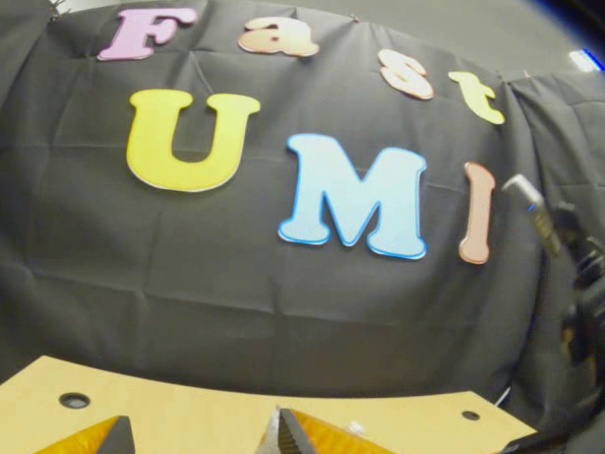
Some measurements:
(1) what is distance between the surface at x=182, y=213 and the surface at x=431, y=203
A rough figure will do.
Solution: ~70 centimeters.
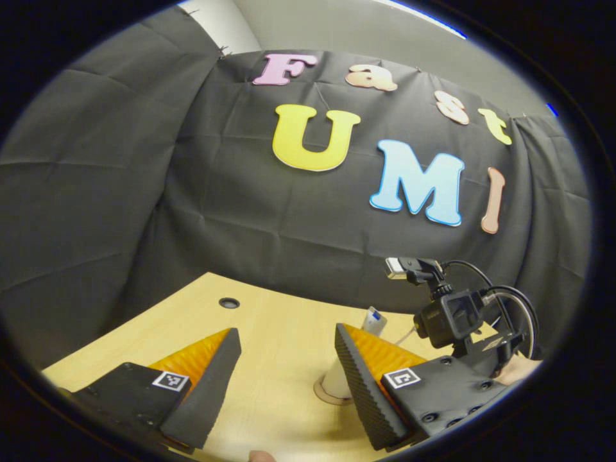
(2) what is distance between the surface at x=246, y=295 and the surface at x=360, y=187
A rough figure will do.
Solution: ~62 centimeters.
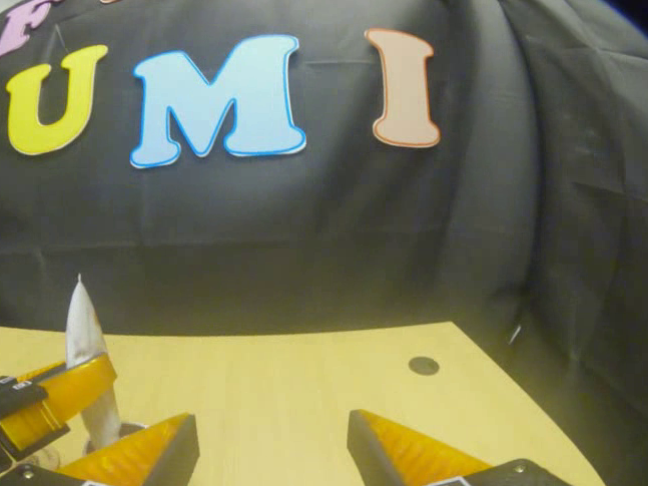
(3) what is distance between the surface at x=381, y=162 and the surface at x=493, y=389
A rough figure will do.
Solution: ~46 centimeters.
